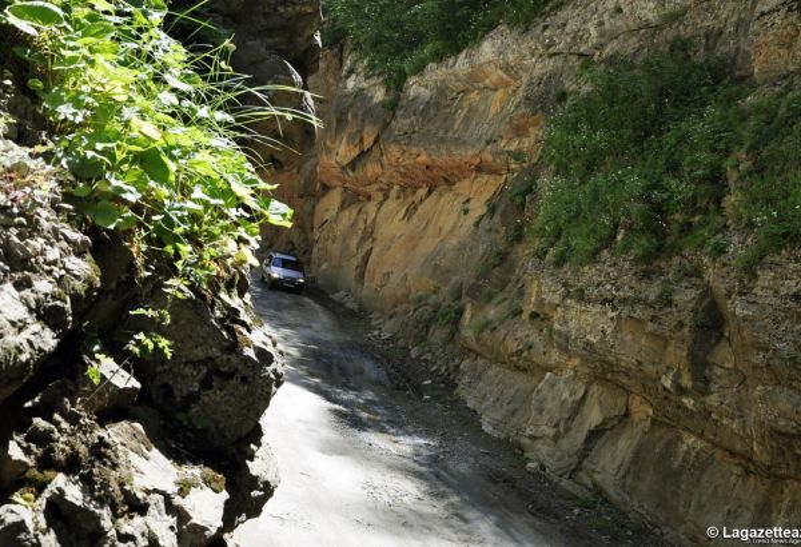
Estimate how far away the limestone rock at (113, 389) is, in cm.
345.9
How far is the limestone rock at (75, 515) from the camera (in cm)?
301.4
